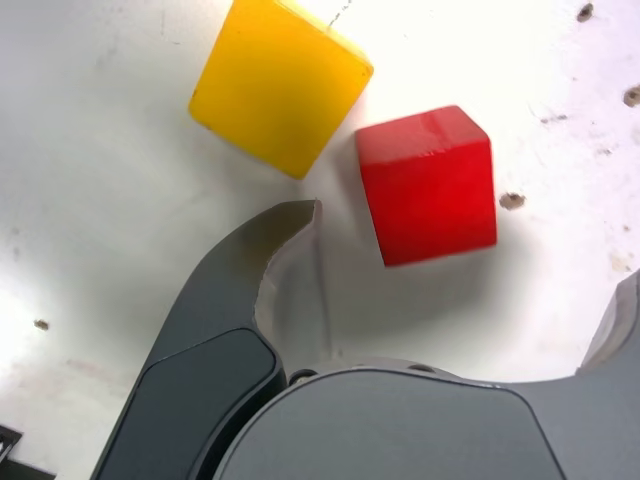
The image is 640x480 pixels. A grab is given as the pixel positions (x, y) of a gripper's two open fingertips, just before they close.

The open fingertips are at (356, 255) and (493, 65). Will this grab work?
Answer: Yes

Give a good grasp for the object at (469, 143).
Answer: [[336, 192], [500, 155]]

